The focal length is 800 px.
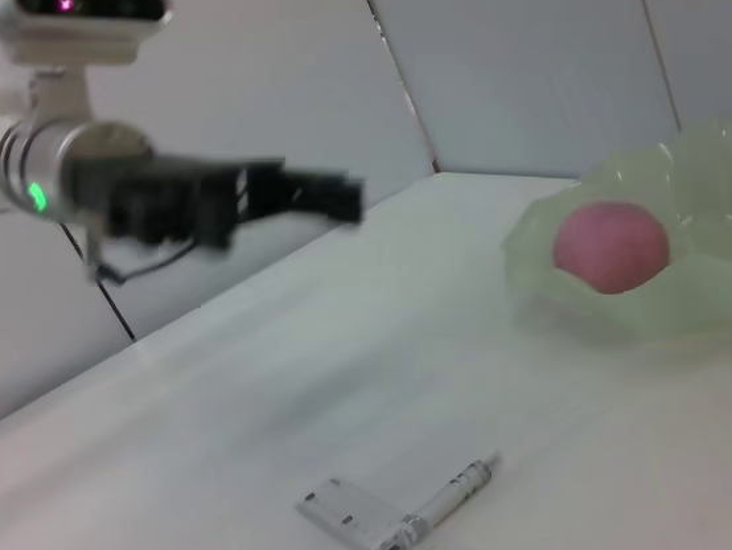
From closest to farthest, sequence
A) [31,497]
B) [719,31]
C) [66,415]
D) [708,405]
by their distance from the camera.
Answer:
[708,405], [719,31], [31,497], [66,415]

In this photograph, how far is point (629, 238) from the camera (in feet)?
1.530

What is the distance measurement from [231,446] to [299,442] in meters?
0.059

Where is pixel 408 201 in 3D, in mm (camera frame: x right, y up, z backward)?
(49, 83, -906)

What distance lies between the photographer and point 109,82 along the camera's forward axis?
81.4 cm

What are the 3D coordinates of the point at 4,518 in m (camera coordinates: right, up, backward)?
(-0.263, -0.178, -0.589)

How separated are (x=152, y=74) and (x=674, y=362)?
24.03 inches

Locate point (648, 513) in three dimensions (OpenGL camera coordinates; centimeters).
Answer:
(11.8, -10.0, -33.5)

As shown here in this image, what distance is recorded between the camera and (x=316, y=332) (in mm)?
667

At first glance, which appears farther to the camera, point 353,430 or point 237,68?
point 237,68

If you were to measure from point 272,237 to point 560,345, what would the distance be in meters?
0.492

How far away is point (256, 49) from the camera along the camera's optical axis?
866 millimetres

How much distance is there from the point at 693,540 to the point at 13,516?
0.477 meters

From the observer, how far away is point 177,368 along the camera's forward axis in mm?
726

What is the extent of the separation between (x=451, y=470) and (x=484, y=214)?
0.383 meters

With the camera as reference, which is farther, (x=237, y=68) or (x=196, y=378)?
(x=237, y=68)

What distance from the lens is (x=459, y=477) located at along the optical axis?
39.6cm

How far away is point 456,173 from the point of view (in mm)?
928

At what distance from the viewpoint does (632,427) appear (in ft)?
1.278

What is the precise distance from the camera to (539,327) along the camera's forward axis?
1.695ft

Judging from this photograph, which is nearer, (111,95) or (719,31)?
(719,31)

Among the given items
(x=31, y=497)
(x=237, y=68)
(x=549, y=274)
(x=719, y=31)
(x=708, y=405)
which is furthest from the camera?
(x=237, y=68)

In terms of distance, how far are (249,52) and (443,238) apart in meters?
0.305
